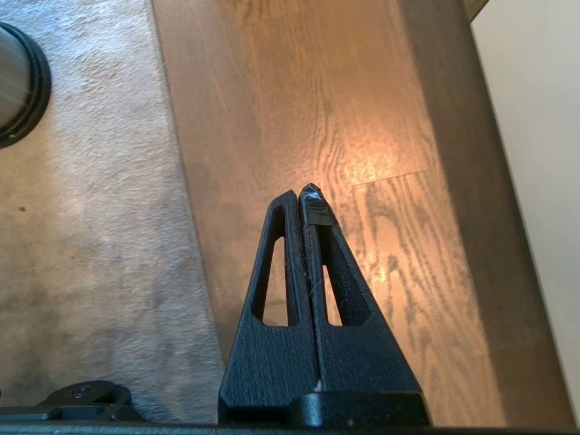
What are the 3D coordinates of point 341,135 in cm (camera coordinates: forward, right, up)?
(65.3, 8.3, 13.6)

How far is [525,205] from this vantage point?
1.724 feet

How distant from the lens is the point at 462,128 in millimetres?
652

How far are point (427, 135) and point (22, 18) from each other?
747mm

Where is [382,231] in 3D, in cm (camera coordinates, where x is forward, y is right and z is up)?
(64.6, 14.9, -2.4)

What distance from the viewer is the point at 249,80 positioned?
65.9 centimetres

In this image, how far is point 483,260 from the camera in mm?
644

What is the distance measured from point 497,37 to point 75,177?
2.201 ft

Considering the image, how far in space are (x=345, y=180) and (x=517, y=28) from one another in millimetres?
301

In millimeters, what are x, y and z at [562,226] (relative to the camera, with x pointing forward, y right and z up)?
(467, 316, -11)

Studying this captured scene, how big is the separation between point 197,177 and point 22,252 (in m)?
0.334

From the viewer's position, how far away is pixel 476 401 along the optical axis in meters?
0.633

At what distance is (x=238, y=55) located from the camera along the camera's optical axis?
26.06 inches

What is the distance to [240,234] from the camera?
645 millimetres

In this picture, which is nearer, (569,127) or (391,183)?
(569,127)

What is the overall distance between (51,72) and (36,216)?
0.849 ft

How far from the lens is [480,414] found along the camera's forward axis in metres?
0.632

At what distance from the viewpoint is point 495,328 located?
0.638 meters

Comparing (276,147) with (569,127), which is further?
(276,147)

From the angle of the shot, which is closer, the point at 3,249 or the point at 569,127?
the point at 569,127

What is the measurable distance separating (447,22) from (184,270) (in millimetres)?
605
